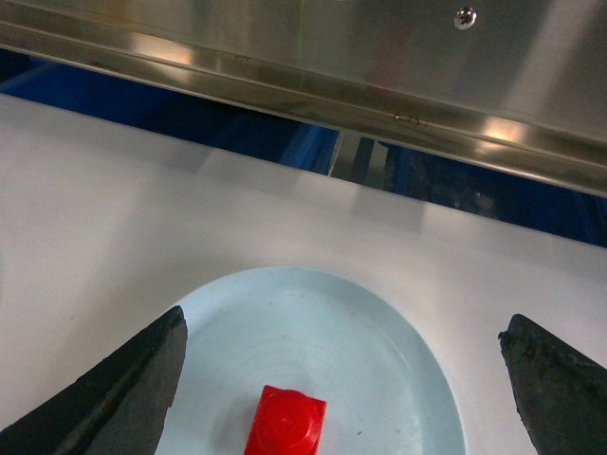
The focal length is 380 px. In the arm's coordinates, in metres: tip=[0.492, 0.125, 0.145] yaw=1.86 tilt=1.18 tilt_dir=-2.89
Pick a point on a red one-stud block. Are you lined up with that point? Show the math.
Red one-stud block: at (286, 424)
Where the gripper would land if lowered vertically: (316, 393)
Gap right in the picture ≈ -0.012 m
Gap up in the picture ≈ -0.012 m
Picture right, in the arm's axes = (cos(yaw), sin(yaw)) = (cos(1.86), sin(1.86)) = (-0.285, 0.958)
Picture up, in the arm's axes = (-sin(yaw), cos(yaw)) = (-0.958, -0.285)
Move = gap right · picture right + gap up · picture up = -0.012 · (-0.285, 0.958) + (-0.012) · (-0.958, -0.285) = (0.015, -0.008) m
New position = tip + move = (0.492, 0.125) + (0.015, -0.008) = (0.507, 0.117) m
Length of the move = √(0.015² + (-0.008)²) = 0.017 m
Lined up (within 0.02 m)? 0.017 < 0.02, so yes
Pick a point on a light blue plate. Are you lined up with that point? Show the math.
Light blue plate: at (379, 350)
Where the gripper would land if lowered vertically: (316, 393)
Gap right in the picture ≈ 0.043 m
Gap up in the picture ≈ 0.040 m
Picture right, in the arm's axes = (cos(yaw), sin(yaw)) = (cos(1.86), sin(1.86)) = (-0.285, 0.958)
Picture up, in the arm's axes = (-sin(yaw), cos(yaw)) = (-0.958, -0.285)
Move = gap right · picture right + gap up · picture up = 0.043 · (-0.285, 0.958) + 0.040 · (-0.958, -0.285) = (-0.051, 0.030) m
New position = tip + move = (0.492, 0.125) + (-0.051, 0.030) = (0.441, 0.155) m
Length of the move = √((-0.051)² + 0.030²) = 0.059 m
Lined up (within 0.02 m)? 0.059 ≥ 0.02, so no
